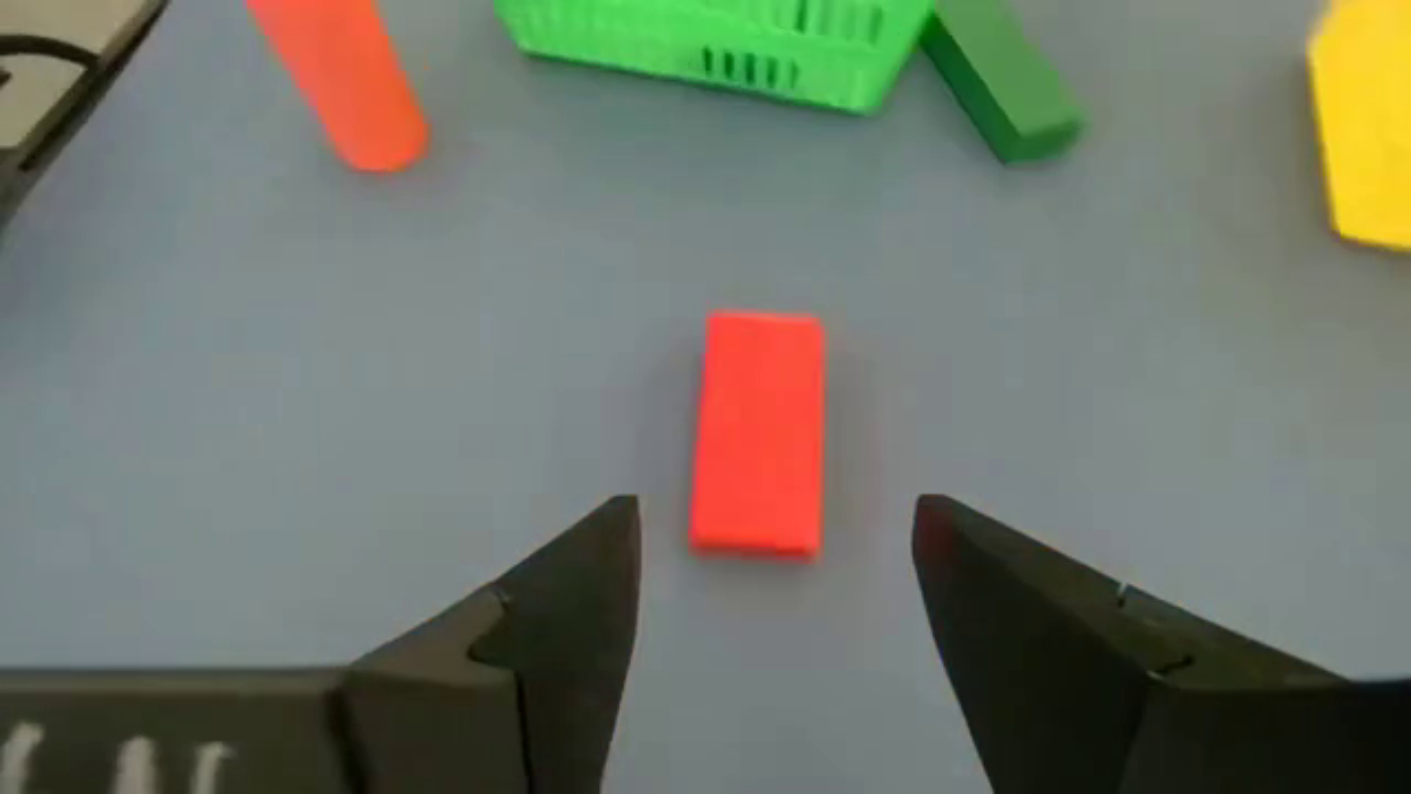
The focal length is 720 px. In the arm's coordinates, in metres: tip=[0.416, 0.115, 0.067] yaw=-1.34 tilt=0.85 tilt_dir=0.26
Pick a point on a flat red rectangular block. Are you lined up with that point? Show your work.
Flat red rectangular block: pixel (759, 431)
Going straight down, the gripper lands at: (760, 614)
Offset right in the picture ≈ 0.001 m
Offset up in the picture ≈ 0.038 m
Picture right, in the arm's axes = (cos(yaw), sin(yaw)) = (cos(-1.34), sin(-1.34)) = (0.229, -0.973)
Picture up, in the arm's axes = (-sin(yaw), cos(yaw)) = (0.973, 0.229)
Move = offset right × picture right + offset up × picture up = 0.001 × (0.229, -0.973) + 0.038 × (0.973, 0.229) = (0.037, 0.008) m
Goal = tip + move = (0.416, 0.115) + (0.037, 0.008) = (0.453, 0.123) m
Length of the move = √(0.037² + 0.008²) = 0.038 m
Lined up (within 0.02 m)? 0.038 ≥ 0.02, so no
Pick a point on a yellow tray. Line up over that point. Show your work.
Yellow tray: pixel (1363, 115)
Going straight down, the gripper lands at: (760, 614)
Offset right in the picture ≈ 0.181 m
Offset up in the picture ≈ 0.138 m
Picture right, in the arm's axes = (cos(yaw), sin(yaw)) = (cos(-1.34), sin(-1.34)) = (0.229, -0.973)
Picture up, in the arm's axes = (-sin(yaw), cos(yaw)) = (0.973, 0.229)
Move = offset right × picture right + offset up × picture up = 0.181 × (0.229, -0.973) + 0.138 × (0.973, 0.229) = (0.176, -0.145) m
Goal = tip + move = (0.416, 0.115) + (0.176, -0.145) = (0.592, -0.030) m
Length of the move = √(0.176² + (-0.145)²) = 0.228 m
Lined up before moving (within 0.02 m)? 0.228 ≥ 0.02, so no
